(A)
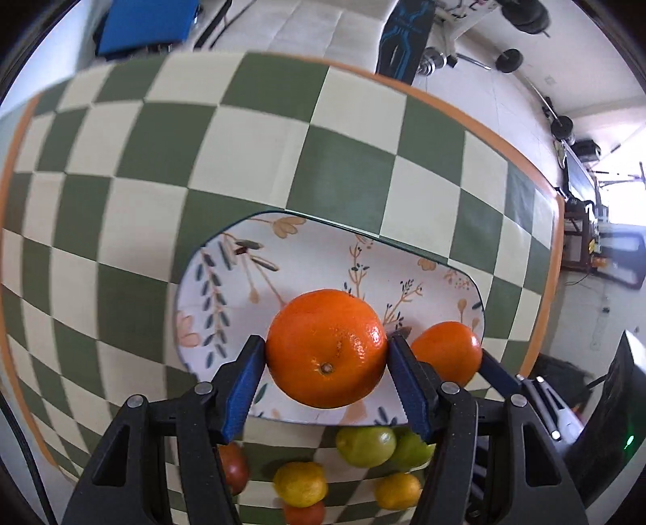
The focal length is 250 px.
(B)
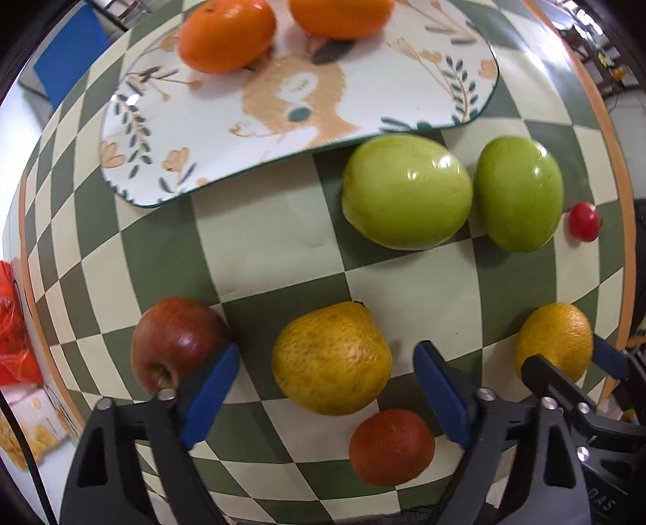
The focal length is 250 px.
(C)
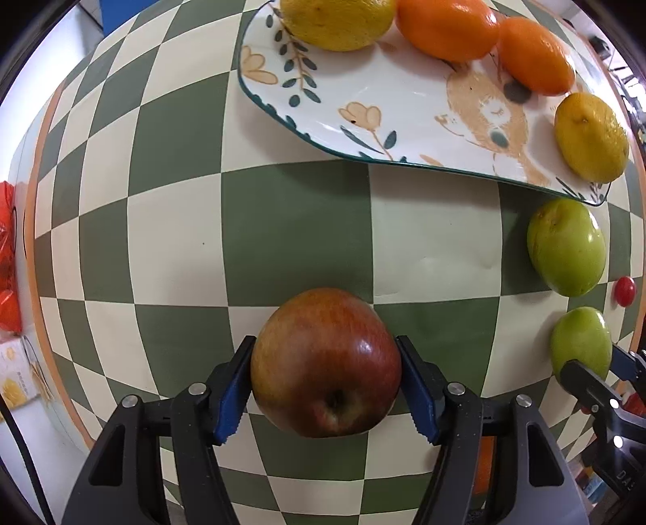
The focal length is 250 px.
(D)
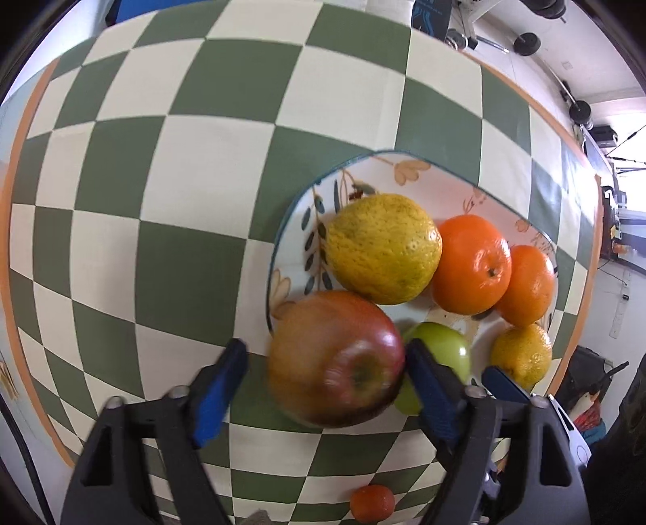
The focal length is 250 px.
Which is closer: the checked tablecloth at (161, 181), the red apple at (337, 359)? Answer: red apple
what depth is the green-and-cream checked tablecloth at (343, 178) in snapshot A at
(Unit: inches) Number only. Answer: 7.4
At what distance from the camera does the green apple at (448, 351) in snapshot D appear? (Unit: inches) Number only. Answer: 5.0
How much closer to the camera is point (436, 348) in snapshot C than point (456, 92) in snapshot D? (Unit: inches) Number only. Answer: 0.8
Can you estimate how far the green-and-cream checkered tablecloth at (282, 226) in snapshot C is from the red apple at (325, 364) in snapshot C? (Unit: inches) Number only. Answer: 2.9
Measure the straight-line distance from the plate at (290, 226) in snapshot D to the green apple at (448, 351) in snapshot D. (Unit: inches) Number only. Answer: 4.4
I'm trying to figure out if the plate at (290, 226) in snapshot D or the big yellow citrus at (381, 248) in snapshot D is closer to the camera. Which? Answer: big yellow citrus
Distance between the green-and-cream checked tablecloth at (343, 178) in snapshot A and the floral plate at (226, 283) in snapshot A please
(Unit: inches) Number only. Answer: 4.8
